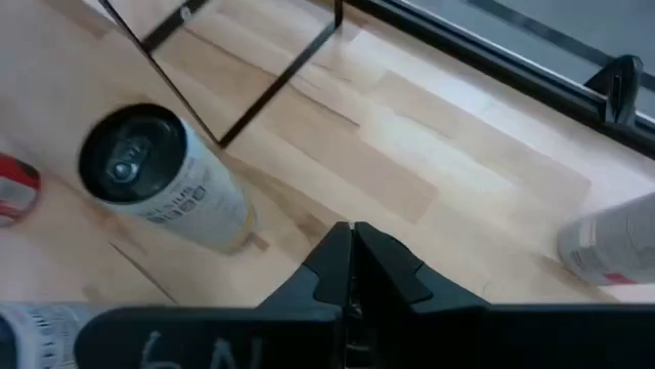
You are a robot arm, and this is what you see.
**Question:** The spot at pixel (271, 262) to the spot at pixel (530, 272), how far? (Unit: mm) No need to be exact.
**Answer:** 221 millimeters

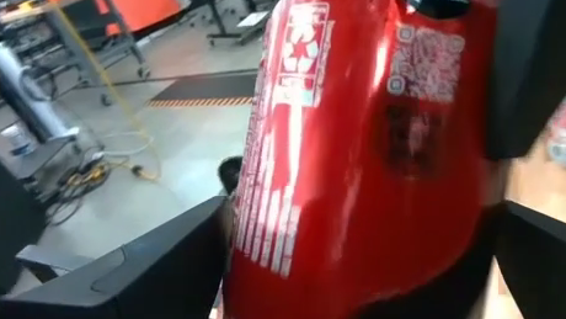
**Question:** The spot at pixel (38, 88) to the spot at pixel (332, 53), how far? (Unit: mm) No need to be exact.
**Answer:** 3496 millimeters

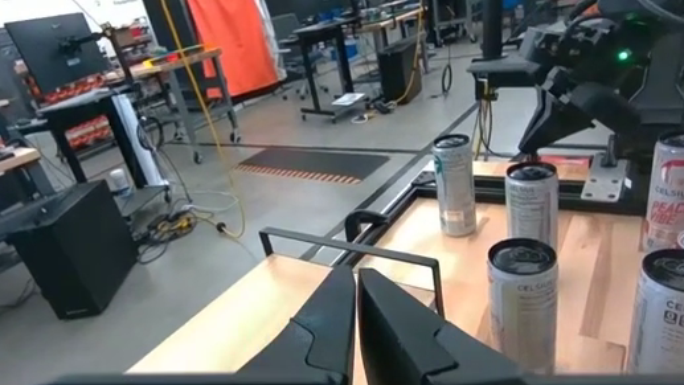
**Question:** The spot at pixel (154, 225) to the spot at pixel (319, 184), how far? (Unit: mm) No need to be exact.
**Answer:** 1228 millimeters

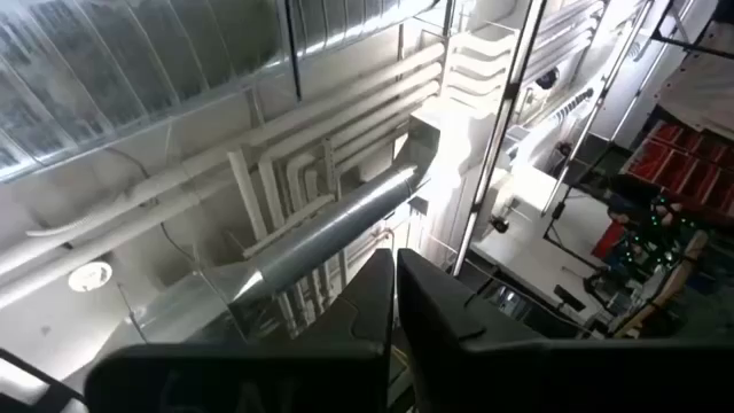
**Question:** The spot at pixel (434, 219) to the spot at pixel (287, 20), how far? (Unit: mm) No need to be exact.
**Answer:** 2649 millimeters

